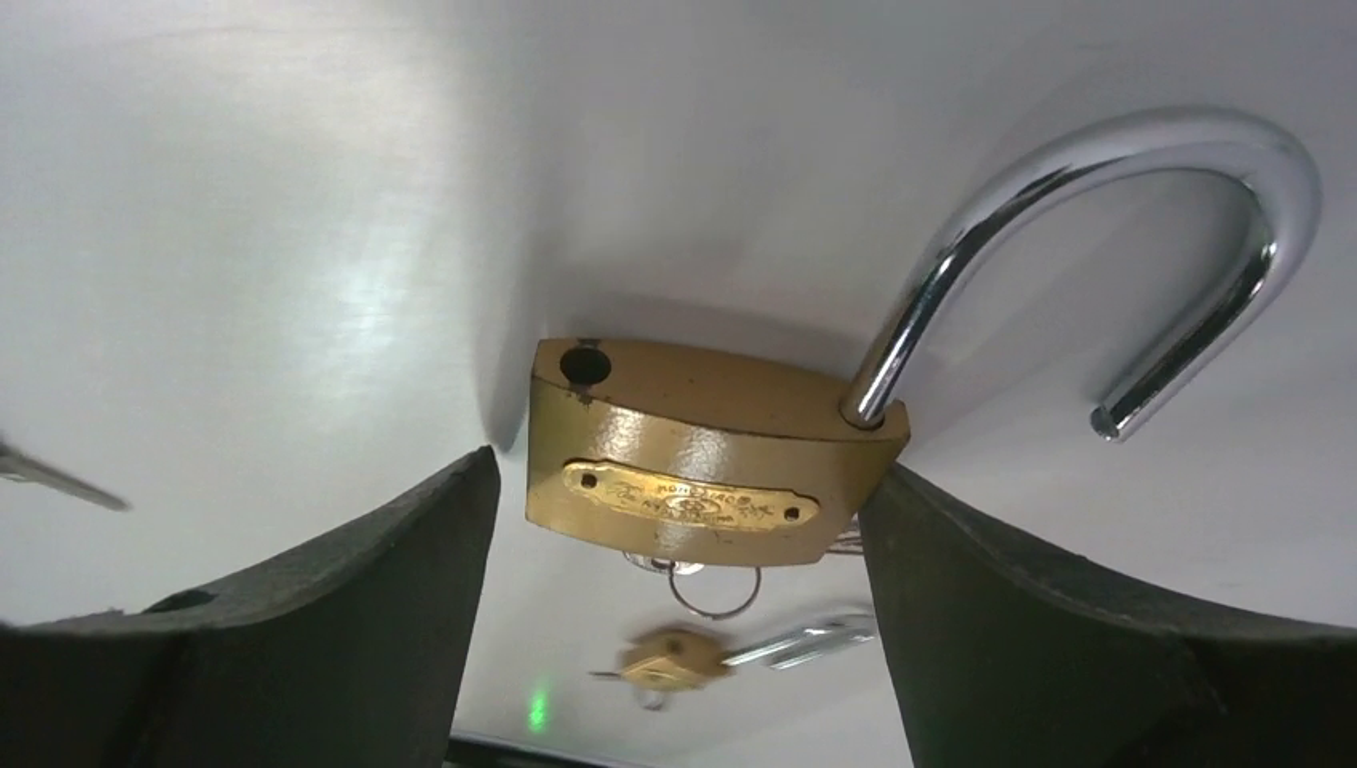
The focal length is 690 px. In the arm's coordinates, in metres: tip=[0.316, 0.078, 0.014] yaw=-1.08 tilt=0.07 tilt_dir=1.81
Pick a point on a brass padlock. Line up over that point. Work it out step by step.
Brass padlock: at (714, 455)
Going straight down, the gripper lands at: (677, 462)
Error right in the picture ≈ 0.008 m
Error up in the picture ≈ 0.025 m
Picture right, in the arm's axes = (cos(yaw), sin(yaw)) = (cos(-1.08), sin(-1.08)) = (0.471, -0.882)
Picture up, in the arm's axes = (-sin(yaw), cos(yaw)) = (0.882, 0.471)
Move = error right × picture right + error up × picture up = 0.008 × (0.471, -0.882) + 0.025 × (0.882, 0.471) = (0.026, 0.005) m
New position = tip + move = (0.316, 0.078) + (0.026, 0.005) = (0.342, 0.083) m
Distance to move = √(0.026² + 0.005²) = 0.026 m
Already lined up (within 0.02 m)? 0.026 ≥ 0.02, so no
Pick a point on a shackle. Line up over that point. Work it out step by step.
Shackle: at (1223, 143)
Going straight down, the gripper lands at: (677, 462)
Error right in the picture ≈ 0.072 m
Error up in the picture ≈ 0.077 m
Picture right, in the arm's axes = (cos(yaw), sin(yaw)) = (cos(-1.08), sin(-1.08)) = (0.471, -0.882)
Picture up, in the arm's axes = (-sin(yaw), cos(yaw)) = (0.882, 0.471)
Move = error right × picture right + error up × picture up = 0.072 × (0.471, -0.882) + 0.077 × (0.882, 0.471) = (0.102, -0.027) m
New position = tip + move = (0.316, 0.078) + (0.102, -0.027) = (0.418, 0.051) m
Distance to move = √(0.102² + (-0.027)²) = 0.106 m
Already lined up (within 0.02 m)? 0.106 ≥ 0.02, so no
